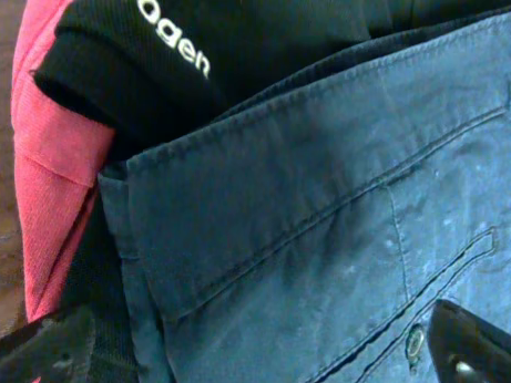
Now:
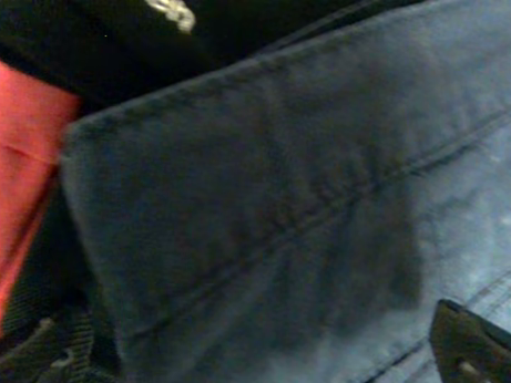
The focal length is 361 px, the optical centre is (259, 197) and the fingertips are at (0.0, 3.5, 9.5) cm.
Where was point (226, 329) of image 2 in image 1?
[244, 315]
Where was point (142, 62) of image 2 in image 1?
[171, 103]
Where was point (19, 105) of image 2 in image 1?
[65, 138]
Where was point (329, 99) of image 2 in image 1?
[317, 132]
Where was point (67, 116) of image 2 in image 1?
[104, 146]
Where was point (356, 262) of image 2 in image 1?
[340, 259]
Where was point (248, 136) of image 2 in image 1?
[260, 163]
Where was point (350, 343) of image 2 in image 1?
[338, 326]
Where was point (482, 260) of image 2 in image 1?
[431, 254]
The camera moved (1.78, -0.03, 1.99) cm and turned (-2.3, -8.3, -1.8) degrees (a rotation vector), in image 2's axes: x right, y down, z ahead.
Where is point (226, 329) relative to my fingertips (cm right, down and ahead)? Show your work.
Match in image 1: (244, 315)
Lens distortion: small
With the camera's turn undone = (244, 315) rotated by (2.3, 8.3, 1.8) degrees = (293, 300)
Parallax in x = 293 − 226 = 67 px
Pixels from centre = 293 − 259 = 34 px
Depth = (focal length × move right − pixels from centre × move ahead) / parallax = (361 × 1.78 − 34 × 1.99) / 67 = (642.58 − 67.66) / 67 = 574.92 / 67 = 8.6 cm
Right of the camera = (x − centre x) × depth / focal length = (226 − 259) × 8.6 / 361 = -0.8 cm
Down from the camera = (y − centre y) × depth / focal length = (329 − 197) × 8.6 / 361 = 3.1 cm
Offset = (right, down, depth) − fingertips = (-0.8, 3.1, 8.6) − (0.0, 3.5, 9.5) = (-0.8, -0.4, -0.9) cm
Between the fingers? yes
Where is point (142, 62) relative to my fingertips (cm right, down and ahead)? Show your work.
Match in image 1: (171, 103)
Lens distortion: small
With the camera's turn undone = (171, 103) rotated by (2.3, 8.3, 1.8) degrees = (227, 88)
Parallax in x = 227 − 142 = 85 px
Pixels from centre = 227 − 259 = -32 px
Depth = (focal length × move right − pixels from centre × move ahead) / parallax = (361 × 1.78 − (-32) × 1.99) / 85 = (642.58 − (-63.68)) / 85 = 706.26 / 85 = 8.3 cm
Right of the camera = (x − centre x) × depth / focal length = (142 − 259) × 8.3 / 361 = -2.7 cm
Down from the camera = (y − centre y) × depth / focal length = (62 − 197) × 8.3 / 361 = -3.1 cm
Offset = (right, down, depth) − fingertips = (-2.7, -3.1, 8.3) − (0.0, 3.5, 9.5) = (-2.7, -6.6, -1.2) cm
Between the fingers? no
